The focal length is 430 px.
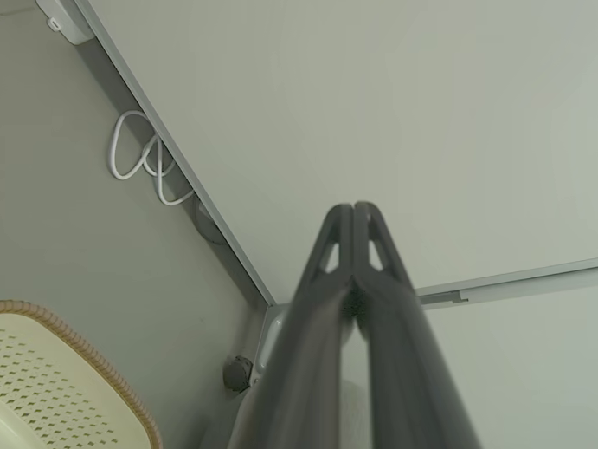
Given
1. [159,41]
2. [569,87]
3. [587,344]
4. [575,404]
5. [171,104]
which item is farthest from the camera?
[575,404]

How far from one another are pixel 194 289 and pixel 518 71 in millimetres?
712

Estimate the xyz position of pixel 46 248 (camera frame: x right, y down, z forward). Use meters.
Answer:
(-0.337, 0.030, 0.624)

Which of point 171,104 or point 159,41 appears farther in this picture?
point 171,104

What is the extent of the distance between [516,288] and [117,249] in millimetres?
779

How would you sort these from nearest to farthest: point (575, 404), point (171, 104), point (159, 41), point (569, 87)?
point (569, 87), point (159, 41), point (171, 104), point (575, 404)

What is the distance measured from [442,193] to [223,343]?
0.554m

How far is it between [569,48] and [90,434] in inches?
31.50

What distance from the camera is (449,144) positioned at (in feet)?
2.236

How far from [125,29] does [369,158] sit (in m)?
0.437

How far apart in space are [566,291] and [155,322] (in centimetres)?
80.4

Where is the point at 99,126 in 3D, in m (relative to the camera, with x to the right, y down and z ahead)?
(-0.327, -0.165, 0.743)

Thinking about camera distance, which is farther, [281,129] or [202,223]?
[202,223]

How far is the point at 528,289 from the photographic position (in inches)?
33.94

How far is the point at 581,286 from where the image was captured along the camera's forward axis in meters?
0.810

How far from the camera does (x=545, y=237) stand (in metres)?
0.765

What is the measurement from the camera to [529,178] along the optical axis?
2.271ft

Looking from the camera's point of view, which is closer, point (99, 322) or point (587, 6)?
point (587, 6)

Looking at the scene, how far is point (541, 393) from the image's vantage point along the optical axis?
1.035m

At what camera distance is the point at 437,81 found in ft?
2.029

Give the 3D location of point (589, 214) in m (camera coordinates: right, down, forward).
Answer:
(0.540, -0.015, 0.712)

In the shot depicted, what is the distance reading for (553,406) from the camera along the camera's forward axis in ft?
3.469

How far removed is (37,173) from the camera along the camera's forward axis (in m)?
0.629
